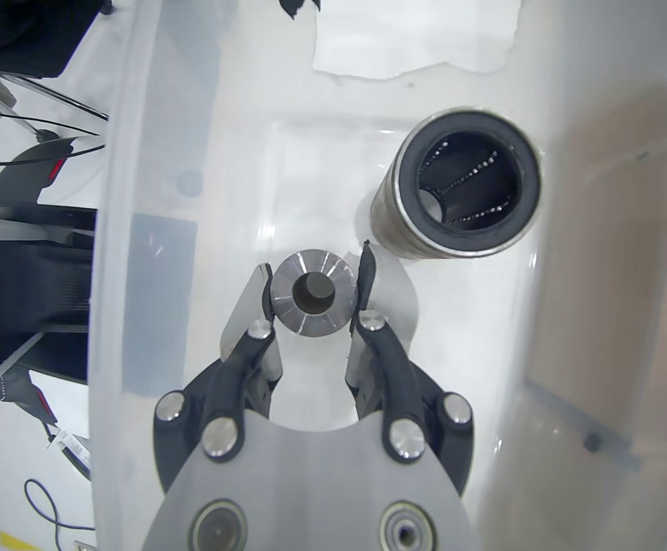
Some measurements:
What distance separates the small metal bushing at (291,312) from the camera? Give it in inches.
It's 4.1 inches away.
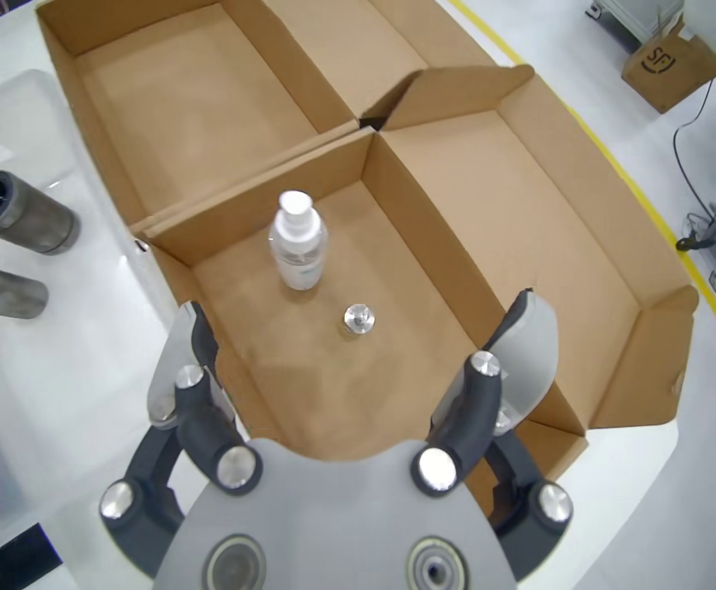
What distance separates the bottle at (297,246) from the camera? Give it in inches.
It's 6.4 inches away.
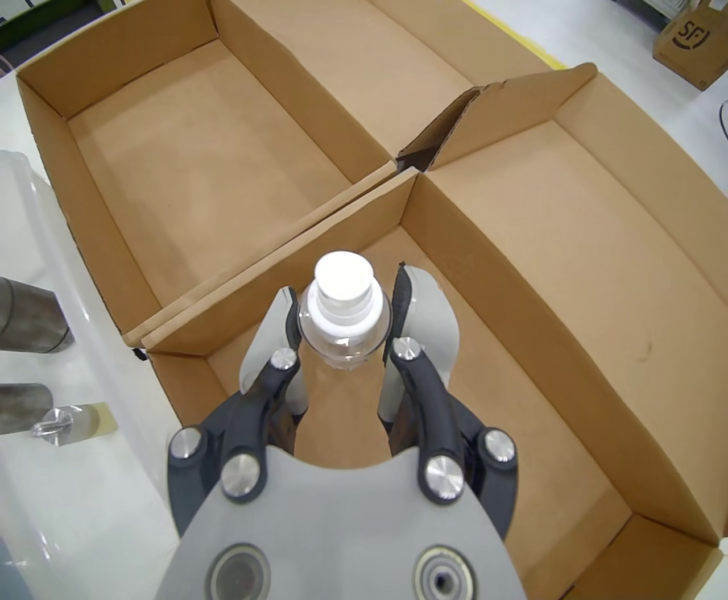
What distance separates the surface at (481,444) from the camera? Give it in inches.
It's 2.6 inches away.
